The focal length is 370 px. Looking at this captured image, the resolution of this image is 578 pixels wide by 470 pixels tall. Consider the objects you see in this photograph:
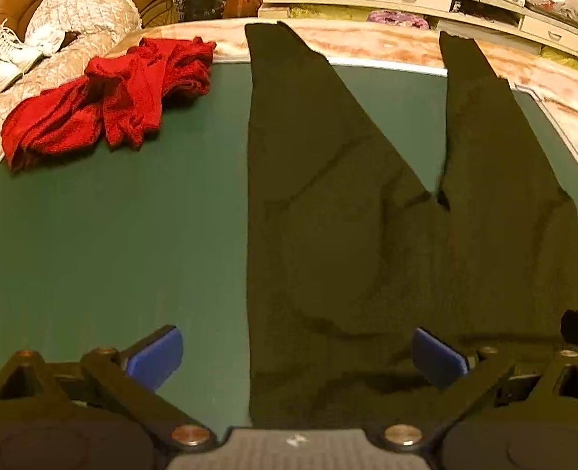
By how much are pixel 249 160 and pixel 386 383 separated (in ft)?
0.818

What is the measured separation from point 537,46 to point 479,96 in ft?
6.100

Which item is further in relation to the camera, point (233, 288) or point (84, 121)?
point (84, 121)

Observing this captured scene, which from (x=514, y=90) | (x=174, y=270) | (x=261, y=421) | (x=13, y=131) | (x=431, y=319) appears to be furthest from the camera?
(x=514, y=90)

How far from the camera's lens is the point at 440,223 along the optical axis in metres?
0.294

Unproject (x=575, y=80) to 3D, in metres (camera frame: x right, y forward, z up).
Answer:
(0.672, 0.594, 0.368)

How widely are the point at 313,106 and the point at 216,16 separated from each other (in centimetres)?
183.8

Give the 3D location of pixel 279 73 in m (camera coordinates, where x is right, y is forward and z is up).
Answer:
(-0.014, 0.485, 0.232)

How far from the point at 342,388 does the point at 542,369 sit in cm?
15.5

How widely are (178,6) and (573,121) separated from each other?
7.293ft

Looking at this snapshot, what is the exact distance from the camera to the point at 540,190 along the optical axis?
330 mm

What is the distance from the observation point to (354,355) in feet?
0.745

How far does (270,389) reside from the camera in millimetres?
215

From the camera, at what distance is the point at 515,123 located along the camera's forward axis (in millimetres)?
415

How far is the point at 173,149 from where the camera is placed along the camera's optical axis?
1.277 ft

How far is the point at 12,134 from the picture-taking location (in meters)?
0.366

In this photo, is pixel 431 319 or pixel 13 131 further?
pixel 13 131

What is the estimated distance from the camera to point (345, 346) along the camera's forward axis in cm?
23.4

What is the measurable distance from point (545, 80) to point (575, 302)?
22.58 inches

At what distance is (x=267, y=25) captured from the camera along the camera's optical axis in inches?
26.50

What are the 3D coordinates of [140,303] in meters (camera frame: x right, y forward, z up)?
(-0.119, 0.269, -0.054)

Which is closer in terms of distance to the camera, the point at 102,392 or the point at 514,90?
the point at 102,392

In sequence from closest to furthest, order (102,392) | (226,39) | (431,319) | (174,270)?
(102,392), (431,319), (174,270), (226,39)
